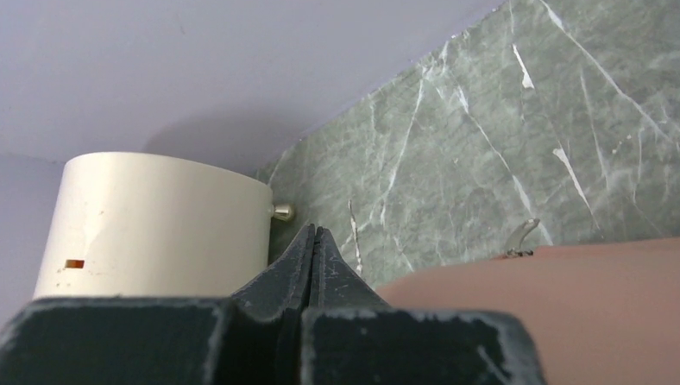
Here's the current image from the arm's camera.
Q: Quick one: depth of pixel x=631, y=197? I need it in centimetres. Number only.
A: 26.8
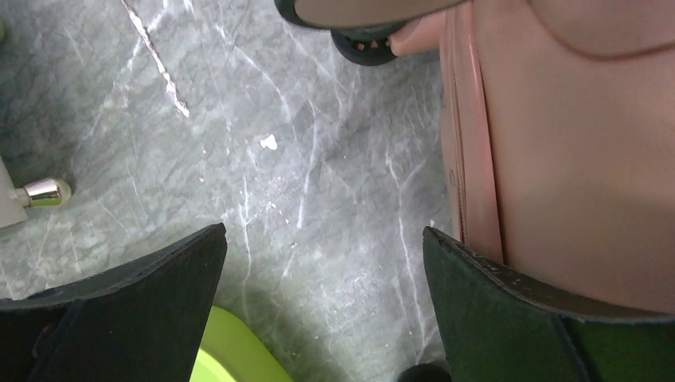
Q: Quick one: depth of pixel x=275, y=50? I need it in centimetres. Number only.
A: 24.3
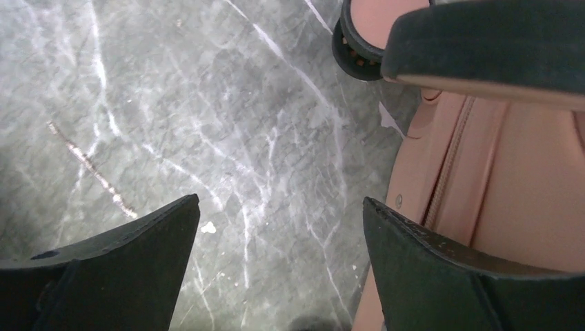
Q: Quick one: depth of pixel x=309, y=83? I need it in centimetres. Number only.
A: 23.1
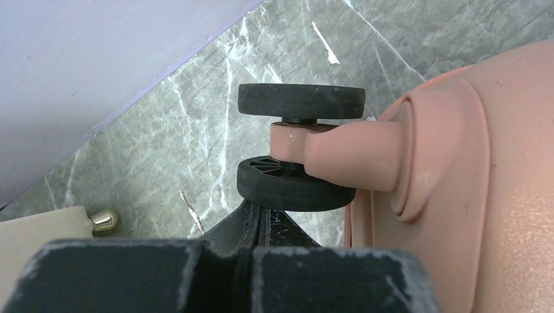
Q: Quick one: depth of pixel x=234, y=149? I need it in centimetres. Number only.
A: 30.7
